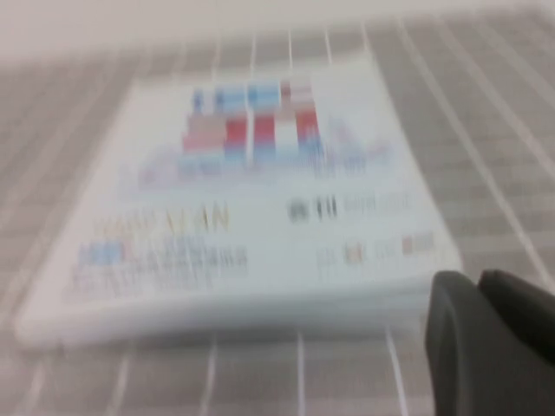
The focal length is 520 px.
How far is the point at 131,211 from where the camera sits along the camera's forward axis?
0.31 m

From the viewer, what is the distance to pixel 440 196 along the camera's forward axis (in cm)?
38.6

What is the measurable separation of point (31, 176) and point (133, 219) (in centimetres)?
23.1

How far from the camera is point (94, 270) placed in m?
0.27

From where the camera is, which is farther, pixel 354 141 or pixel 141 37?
pixel 141 37

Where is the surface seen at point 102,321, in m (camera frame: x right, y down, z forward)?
(-0.079, 0.051, 0.249)

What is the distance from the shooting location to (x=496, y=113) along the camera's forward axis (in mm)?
476

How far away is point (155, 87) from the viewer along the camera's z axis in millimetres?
469

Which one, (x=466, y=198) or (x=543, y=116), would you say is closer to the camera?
(x=466, y=198)

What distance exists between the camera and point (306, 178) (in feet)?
1.05

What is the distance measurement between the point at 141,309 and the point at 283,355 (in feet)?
0.27

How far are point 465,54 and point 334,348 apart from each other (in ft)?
1.43

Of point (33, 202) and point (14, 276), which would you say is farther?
point (33, 202)

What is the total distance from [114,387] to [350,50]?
19.39 inches

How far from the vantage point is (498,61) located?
56.0 centimetres

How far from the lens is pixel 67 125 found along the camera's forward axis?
22.49 inches

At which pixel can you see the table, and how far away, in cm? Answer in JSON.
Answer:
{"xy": [481, 208], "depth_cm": 36.9}

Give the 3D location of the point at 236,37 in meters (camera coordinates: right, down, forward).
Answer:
(-0.047, -0.245, 0.728)
